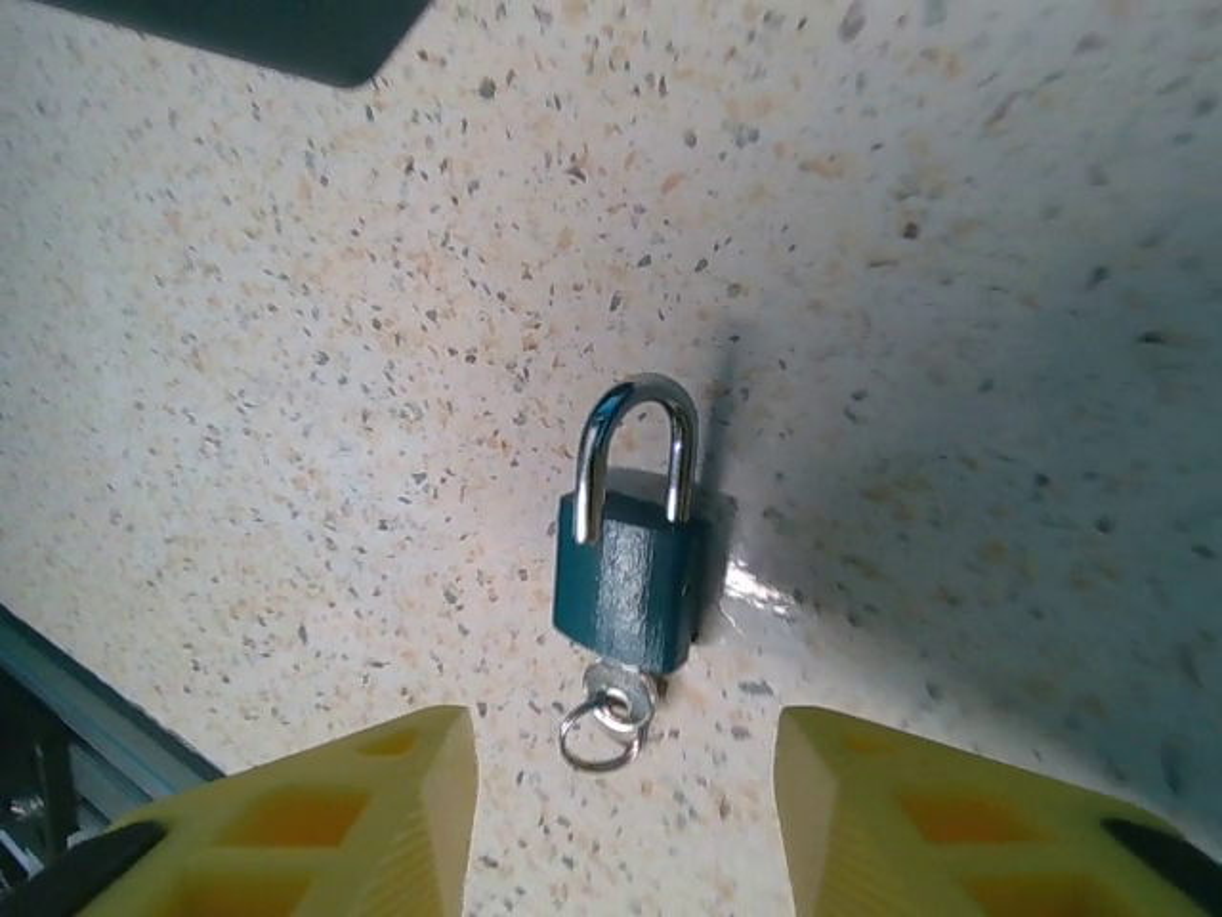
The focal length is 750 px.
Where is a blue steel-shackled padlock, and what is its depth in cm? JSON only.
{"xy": [631, 549], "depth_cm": 11.7}
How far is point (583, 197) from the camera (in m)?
0.12
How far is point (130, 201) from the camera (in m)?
0.20
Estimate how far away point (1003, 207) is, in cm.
8.9
